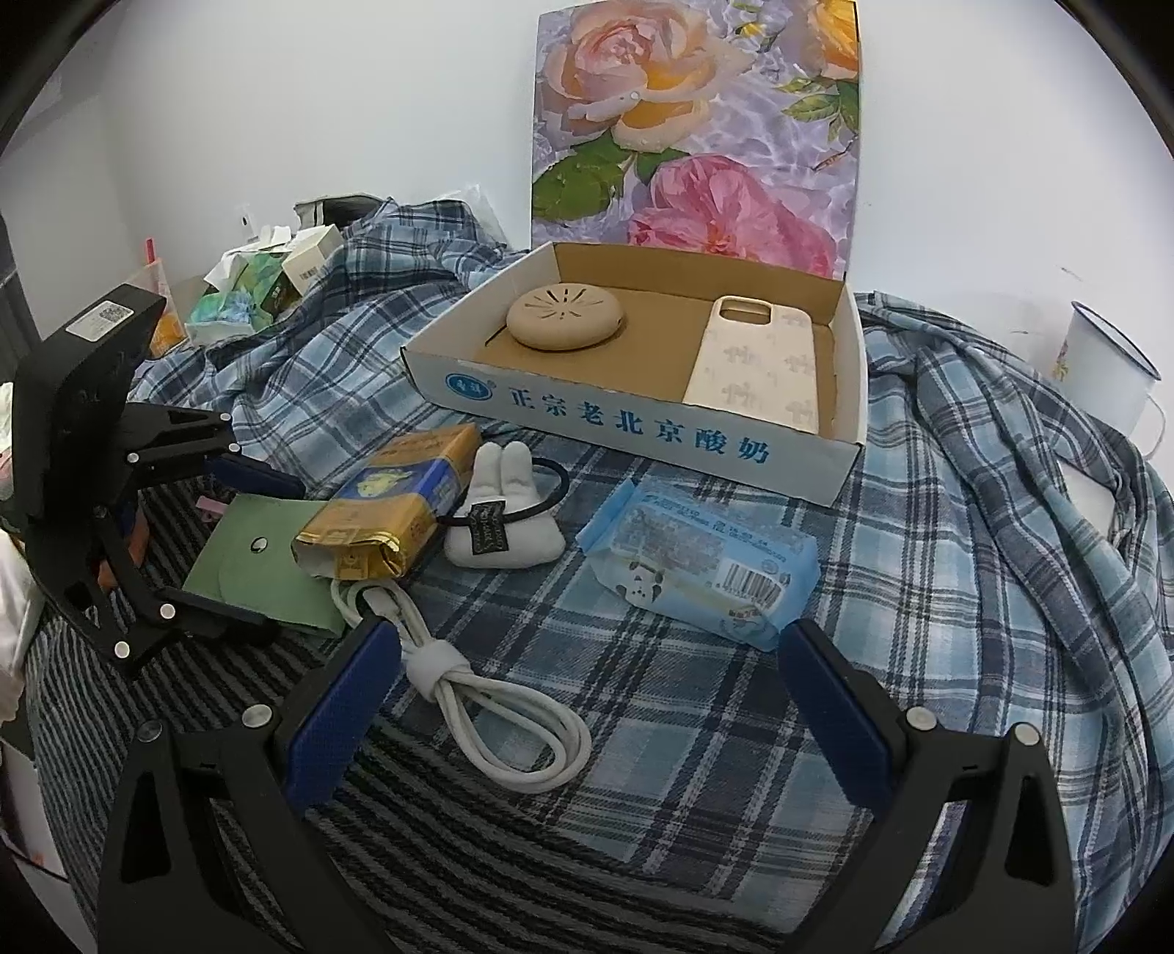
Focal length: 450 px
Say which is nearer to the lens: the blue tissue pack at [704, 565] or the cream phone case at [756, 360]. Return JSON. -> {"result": "blue tissue pack"}
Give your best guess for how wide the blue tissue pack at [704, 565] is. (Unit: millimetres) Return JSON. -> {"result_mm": 43}
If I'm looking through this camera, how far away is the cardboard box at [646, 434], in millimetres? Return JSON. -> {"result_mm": 200}
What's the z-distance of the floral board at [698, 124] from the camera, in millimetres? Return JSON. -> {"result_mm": 268}
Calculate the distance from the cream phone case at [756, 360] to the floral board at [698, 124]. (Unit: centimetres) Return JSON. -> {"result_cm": 22.2}
